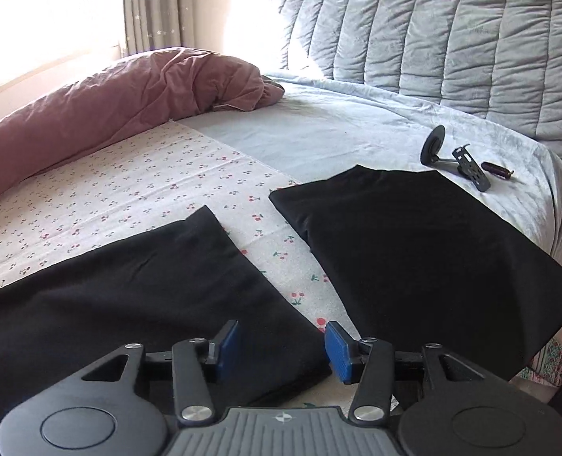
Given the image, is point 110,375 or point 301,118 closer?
point 110,375

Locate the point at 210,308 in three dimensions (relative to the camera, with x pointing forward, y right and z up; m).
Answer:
(0.213, -0.053, -0.060)

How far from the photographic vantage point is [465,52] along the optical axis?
1.752 feet

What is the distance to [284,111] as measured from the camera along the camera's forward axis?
727 millimetres

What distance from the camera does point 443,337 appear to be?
171 mm

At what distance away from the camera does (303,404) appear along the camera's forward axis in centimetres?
15.4

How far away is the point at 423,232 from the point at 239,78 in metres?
0.689

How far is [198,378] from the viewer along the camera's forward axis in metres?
0.066

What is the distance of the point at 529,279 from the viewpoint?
199 mm

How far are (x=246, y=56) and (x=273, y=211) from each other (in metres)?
1.444

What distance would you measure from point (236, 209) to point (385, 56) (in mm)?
734

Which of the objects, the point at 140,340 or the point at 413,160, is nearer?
the point at 140,340

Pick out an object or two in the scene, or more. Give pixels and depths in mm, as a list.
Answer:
- grey blanket [321,129]: 593 mm
- small black stand [459,158]: 402 mm
- grey quilted headboard [440,38]: 577 mm

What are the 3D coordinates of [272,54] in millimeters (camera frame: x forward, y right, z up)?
(1164, -42, 787)

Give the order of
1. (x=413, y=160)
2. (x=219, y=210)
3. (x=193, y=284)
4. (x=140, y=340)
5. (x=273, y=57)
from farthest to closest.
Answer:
(x=273, y=57)
(x=413, y=160)
(x=219, y=210)
(x=193, y=284)
(x=140, y=340)

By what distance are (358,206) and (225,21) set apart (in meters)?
2.066

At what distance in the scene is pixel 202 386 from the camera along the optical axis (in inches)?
2.47

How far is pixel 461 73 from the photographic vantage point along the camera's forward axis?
0.565 metres
